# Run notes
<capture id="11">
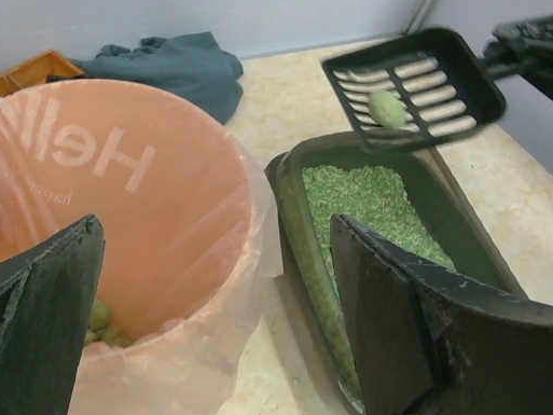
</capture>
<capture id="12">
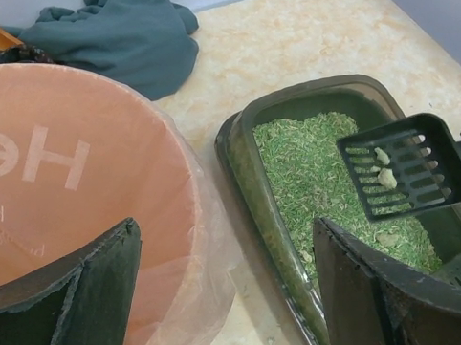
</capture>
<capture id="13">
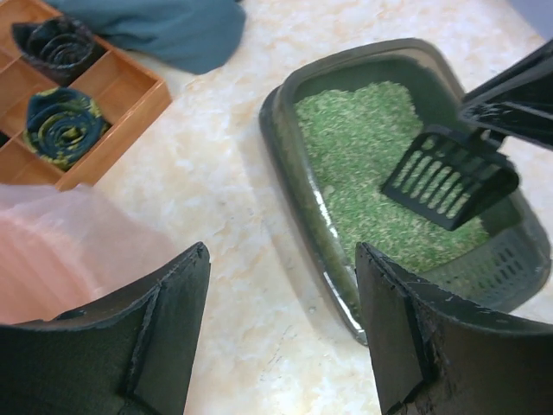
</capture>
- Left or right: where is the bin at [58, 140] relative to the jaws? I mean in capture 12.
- Left.
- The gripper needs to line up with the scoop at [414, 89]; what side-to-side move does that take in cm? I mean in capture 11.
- Right 16.0 cm.
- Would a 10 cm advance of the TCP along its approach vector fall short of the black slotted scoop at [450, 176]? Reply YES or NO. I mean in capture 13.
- YES.
